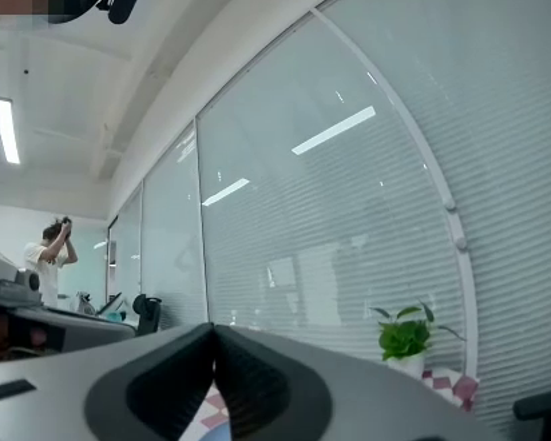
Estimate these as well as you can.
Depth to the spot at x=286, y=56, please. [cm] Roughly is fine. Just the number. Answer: 96
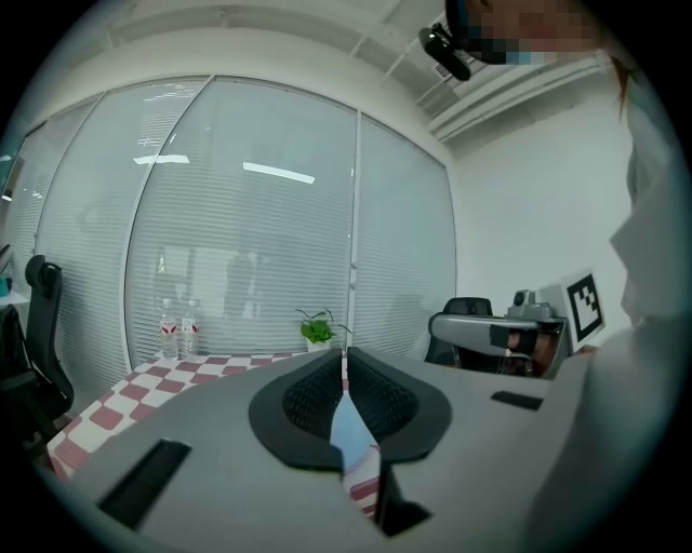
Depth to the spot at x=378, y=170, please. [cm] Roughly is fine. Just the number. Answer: 99
